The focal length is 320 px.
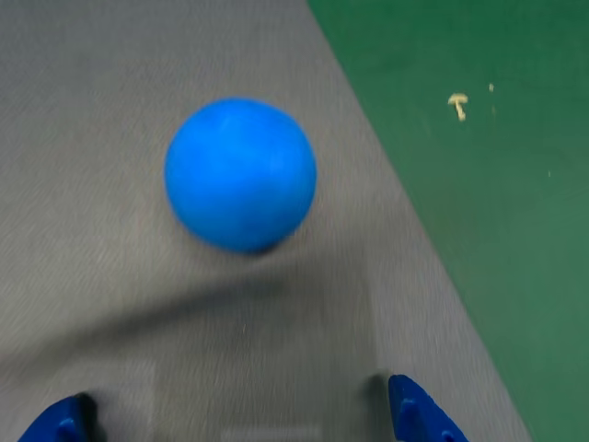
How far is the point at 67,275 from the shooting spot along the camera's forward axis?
0.309ft

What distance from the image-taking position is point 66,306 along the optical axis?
0.092 metres

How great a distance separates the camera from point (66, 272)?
9.5 cm

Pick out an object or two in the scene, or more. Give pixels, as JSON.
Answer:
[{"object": "blue ball", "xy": [242, 174]}, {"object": "green table", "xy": [497, 138]}]

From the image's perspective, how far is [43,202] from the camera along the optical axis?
0.326 ft
